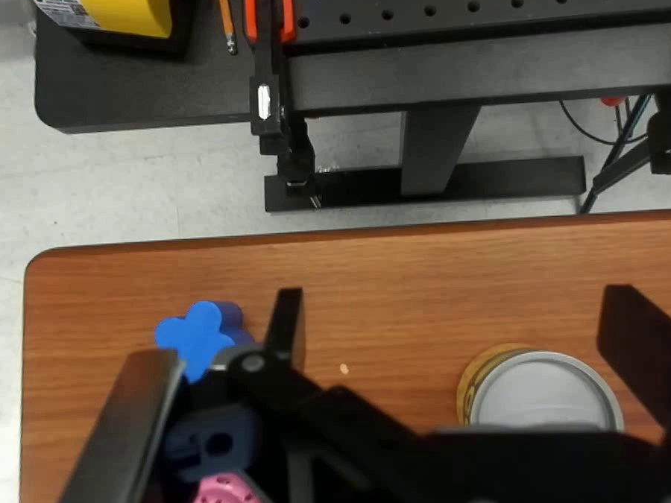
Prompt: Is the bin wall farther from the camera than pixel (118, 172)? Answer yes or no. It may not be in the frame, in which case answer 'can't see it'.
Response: can't see it

